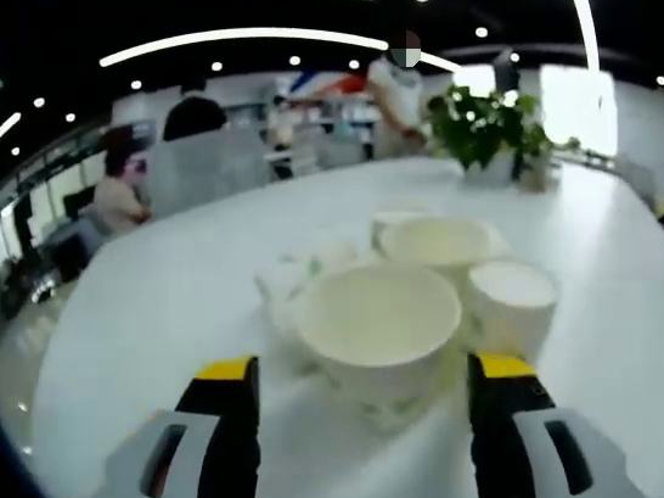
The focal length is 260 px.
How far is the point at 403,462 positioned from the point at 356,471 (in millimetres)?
26

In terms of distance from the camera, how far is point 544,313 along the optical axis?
0.293 feet

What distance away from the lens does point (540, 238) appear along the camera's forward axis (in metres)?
0.310

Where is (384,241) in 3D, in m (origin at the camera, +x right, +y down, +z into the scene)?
(0.035, -0.005, 0.171)

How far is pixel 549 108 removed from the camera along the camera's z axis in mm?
3045

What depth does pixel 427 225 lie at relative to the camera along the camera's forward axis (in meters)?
0.182

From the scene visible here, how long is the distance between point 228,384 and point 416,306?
8.4 centimetres

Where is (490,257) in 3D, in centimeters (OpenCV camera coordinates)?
(9.6, 0.5, 13.7)

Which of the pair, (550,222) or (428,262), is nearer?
(428,262)

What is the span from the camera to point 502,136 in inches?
20.81

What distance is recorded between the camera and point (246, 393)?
81 mm

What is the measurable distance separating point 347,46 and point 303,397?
637.6 cm

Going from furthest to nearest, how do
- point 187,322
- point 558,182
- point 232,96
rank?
point 232,96 > point 558,182 > point 187,322

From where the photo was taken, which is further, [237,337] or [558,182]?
[558,182]

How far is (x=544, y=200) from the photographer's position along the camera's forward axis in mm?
476

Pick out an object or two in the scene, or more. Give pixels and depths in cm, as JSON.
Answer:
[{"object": "potted plant", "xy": [484, 132], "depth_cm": 53.3}, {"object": "white table", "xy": [161, 302], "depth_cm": 28.4}]

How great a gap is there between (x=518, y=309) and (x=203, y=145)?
960mm

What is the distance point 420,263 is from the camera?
13.9cm
